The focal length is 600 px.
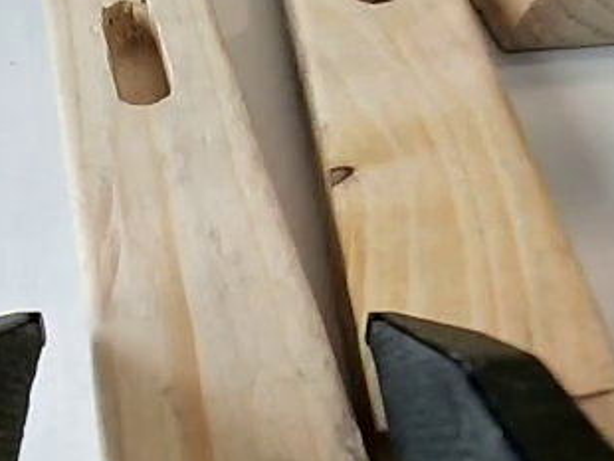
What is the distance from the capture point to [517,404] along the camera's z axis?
6.6cm

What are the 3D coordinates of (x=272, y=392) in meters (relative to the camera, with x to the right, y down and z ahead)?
(-0.005, 0.024, 0.087)

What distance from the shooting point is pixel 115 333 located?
0.297 ft

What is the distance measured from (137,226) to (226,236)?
0.052 feet

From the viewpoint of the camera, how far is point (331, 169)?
0.118 m

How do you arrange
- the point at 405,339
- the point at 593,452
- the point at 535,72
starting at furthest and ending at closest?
the point at 535,72 → the point at 405,339 → the point at 593,452

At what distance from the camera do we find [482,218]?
114mm

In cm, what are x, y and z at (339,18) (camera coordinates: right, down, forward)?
(0.6, -4.5, 13.7)

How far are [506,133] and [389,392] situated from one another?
5.9 cm

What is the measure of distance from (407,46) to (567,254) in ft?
0.175

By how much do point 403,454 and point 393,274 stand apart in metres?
0.032

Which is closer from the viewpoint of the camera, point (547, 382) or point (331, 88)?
point (547, 382)

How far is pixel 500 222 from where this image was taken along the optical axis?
0.372ft

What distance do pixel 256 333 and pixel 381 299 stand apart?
0.025 m

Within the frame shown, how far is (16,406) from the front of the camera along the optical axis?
0.277 ft

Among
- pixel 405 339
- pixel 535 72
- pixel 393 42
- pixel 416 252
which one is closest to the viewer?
pixel 405 339

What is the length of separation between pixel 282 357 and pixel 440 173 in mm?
49

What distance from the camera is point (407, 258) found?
0.359 ft

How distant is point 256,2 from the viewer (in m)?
0.168

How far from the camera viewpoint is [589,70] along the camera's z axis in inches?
6.54

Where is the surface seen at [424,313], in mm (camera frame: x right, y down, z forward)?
(19, 14, 105)

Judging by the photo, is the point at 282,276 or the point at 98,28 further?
the point at 98,28

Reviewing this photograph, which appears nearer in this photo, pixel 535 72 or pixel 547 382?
pixel 547 382
